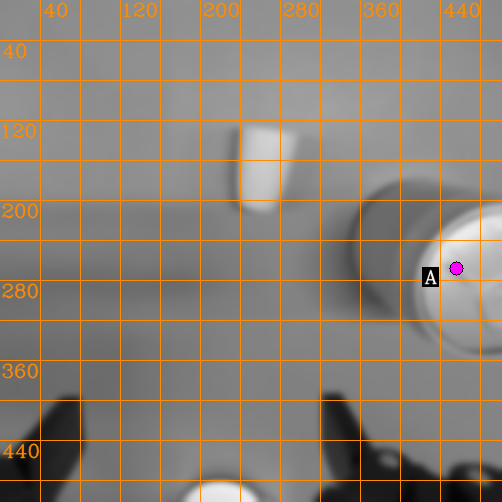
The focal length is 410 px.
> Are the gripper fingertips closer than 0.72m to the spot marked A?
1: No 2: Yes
2
